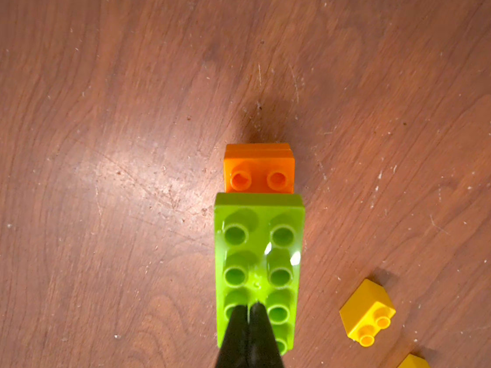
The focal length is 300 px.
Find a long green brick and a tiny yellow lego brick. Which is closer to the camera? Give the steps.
Long green brick: at (258, 221), depth ≈ 11.1 cm
Tiny yellow lego brick: at (366, 314), depth ≈ 18.6 cm
Comparison: 11.1 < 18.6
Answer: long green brick
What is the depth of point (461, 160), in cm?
17.4
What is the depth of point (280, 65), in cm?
15.6
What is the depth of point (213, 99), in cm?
16.2
